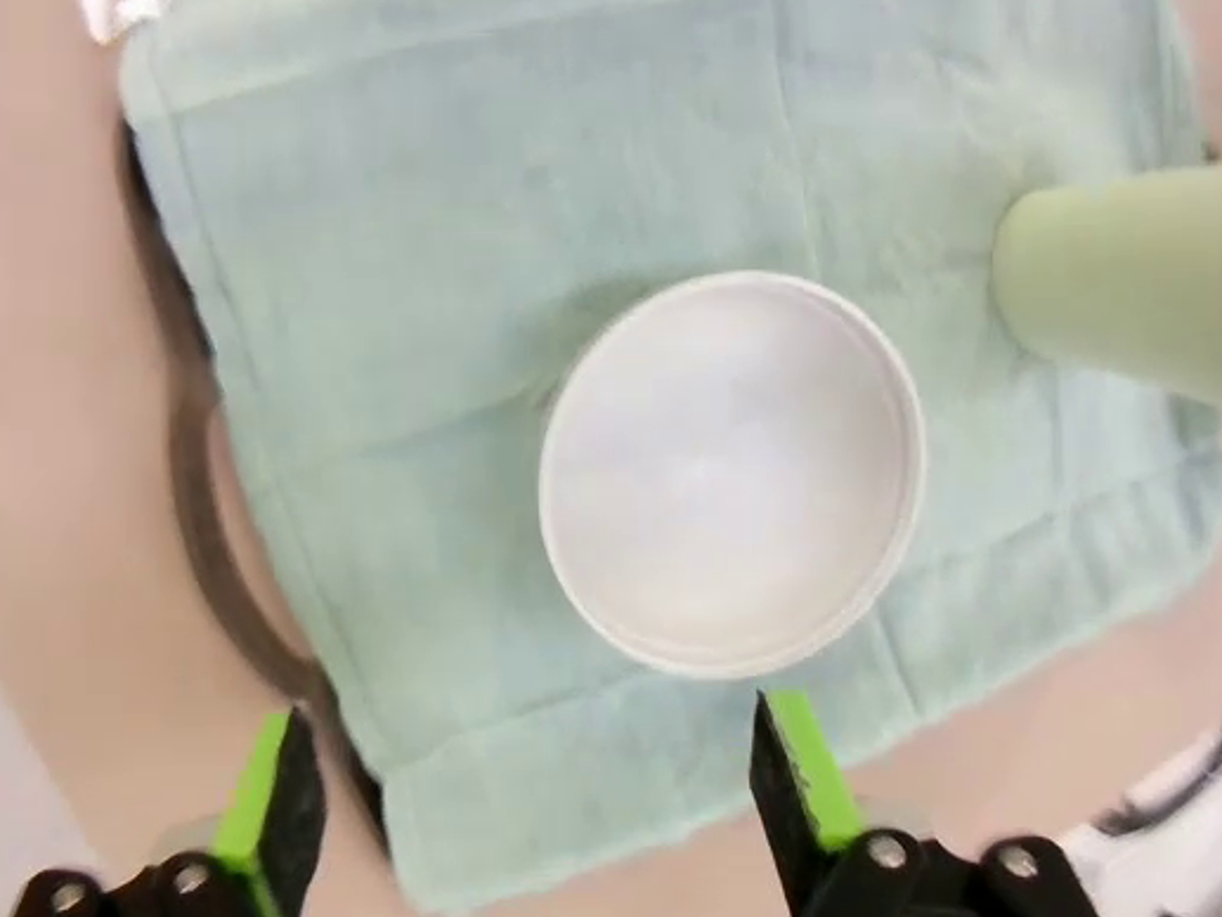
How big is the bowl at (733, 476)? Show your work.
Physical size ≈ 11.7 cm
Opposite edges: (681, 673), (781, 275)
Size in the image = √((781 - 681)² + (673 - 275)²) = 410 px
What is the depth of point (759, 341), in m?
0.258
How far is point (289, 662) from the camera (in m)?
0.245
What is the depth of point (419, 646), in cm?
27.1
